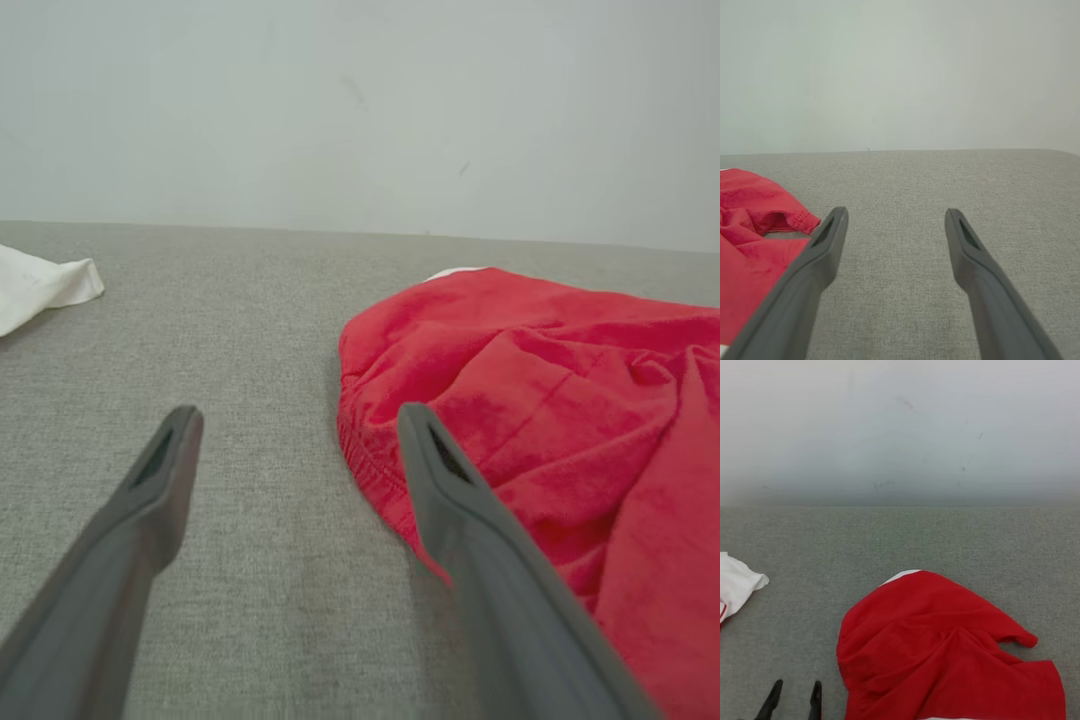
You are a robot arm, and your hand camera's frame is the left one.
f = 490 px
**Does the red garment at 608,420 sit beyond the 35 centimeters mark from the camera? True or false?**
false

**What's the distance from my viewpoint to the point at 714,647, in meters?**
Approximately 0.135 meters.

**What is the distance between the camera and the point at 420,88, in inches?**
It's about 23.9 inches away.

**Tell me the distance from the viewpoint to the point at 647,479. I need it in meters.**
Close to 0.171 meters.

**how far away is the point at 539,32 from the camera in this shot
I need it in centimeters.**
59.5 centimeters.

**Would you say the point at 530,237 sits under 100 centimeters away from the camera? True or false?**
true

